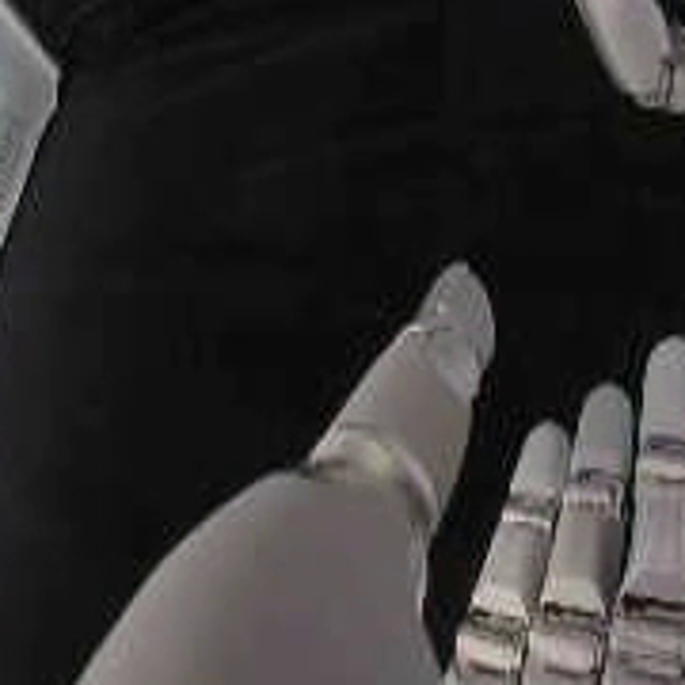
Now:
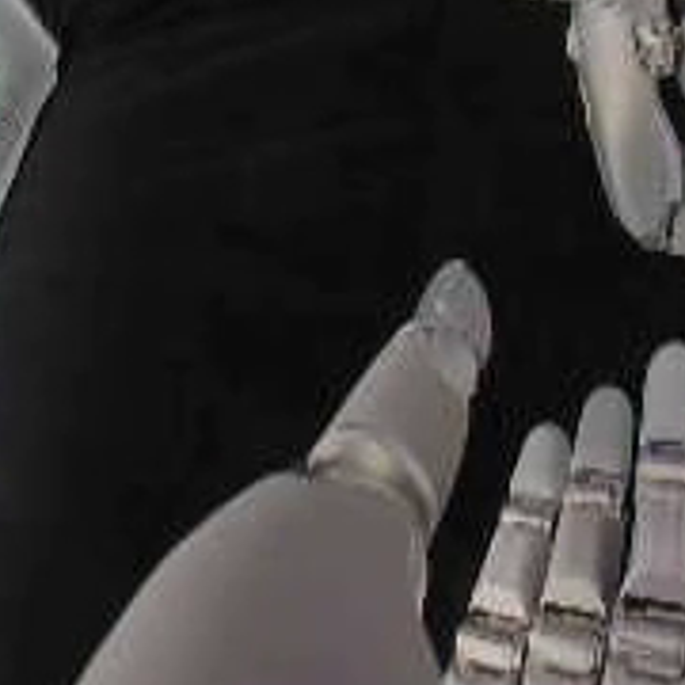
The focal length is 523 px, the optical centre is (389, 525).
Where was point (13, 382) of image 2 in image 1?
[23, 407]
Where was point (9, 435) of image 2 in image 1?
[21, 460]
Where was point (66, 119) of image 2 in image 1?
[68, 143]
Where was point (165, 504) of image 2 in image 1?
[180, 524]
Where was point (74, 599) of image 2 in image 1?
[91, 623]
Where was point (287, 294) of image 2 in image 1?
[297, 309]
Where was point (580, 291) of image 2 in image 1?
[592, 293]
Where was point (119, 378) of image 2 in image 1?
[130, 400]
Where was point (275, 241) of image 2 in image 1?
[283, 256]
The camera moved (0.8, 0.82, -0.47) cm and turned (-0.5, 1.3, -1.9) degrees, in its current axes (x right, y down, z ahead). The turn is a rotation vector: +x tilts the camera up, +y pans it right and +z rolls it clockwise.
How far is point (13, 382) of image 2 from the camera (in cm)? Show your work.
In image 1: (23, 407)
Lens distortion: too large to triangulate
Estimated depth ≈ 102.2 cm
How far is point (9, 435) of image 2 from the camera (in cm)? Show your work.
In image 1: (21, 460)
Lens distortion: too large to triangulate
Estimated depth ≈ 98.7 cm
